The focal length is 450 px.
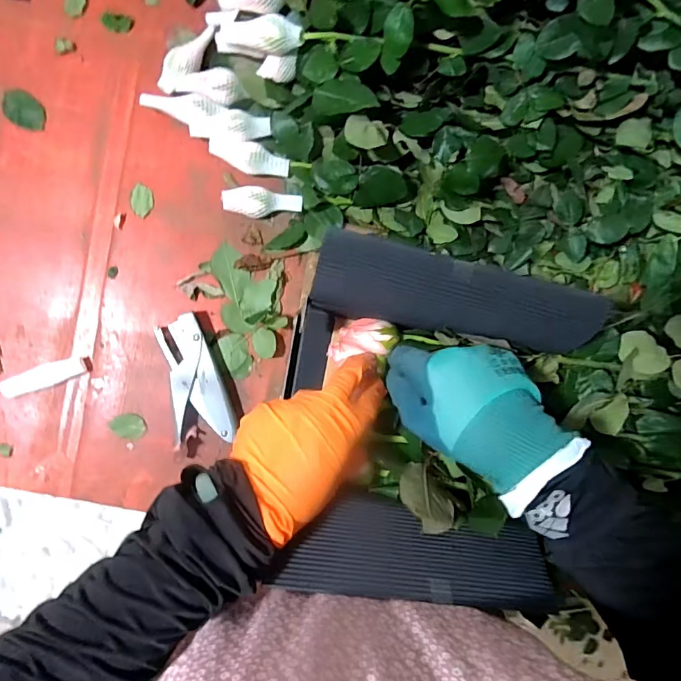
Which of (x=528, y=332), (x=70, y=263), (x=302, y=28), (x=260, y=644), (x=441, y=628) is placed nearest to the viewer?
(x=260, y=644)

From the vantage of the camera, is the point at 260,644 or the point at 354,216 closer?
the point at 260,644

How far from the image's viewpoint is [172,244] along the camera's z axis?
0.50 metres

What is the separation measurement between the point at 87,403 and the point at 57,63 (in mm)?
365

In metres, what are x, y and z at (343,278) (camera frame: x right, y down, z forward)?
(0.002, -0.045, 0.335)

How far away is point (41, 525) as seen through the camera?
88.8 cm

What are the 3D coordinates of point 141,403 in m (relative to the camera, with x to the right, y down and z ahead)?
(-0.224, 0.072, 0.495)

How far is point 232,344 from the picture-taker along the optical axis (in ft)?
1.66

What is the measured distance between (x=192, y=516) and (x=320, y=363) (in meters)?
0.19

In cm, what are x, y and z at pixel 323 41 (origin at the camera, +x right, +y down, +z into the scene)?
(-1.8, -29.4, 46.1)

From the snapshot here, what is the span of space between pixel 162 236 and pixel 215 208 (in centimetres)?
6.7

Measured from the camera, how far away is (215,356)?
500 mm

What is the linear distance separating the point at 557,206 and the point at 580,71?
0.13m

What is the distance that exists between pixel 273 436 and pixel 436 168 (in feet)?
1.14

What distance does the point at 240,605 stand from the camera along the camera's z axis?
11.61 inches

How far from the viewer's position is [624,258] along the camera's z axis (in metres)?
0.55

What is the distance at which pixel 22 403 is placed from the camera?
476mm

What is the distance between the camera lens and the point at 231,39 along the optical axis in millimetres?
469

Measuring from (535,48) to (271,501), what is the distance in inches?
18.42

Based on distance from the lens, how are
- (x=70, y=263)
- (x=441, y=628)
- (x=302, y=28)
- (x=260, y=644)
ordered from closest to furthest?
(x=260, y=644)
(x=441, y=628)
(x=302, y=28)
(x=70, y=263)

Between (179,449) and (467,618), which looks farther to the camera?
(179,449)

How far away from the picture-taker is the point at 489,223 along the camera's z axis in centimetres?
52.1

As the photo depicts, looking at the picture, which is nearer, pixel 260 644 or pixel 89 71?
pixel 260 644
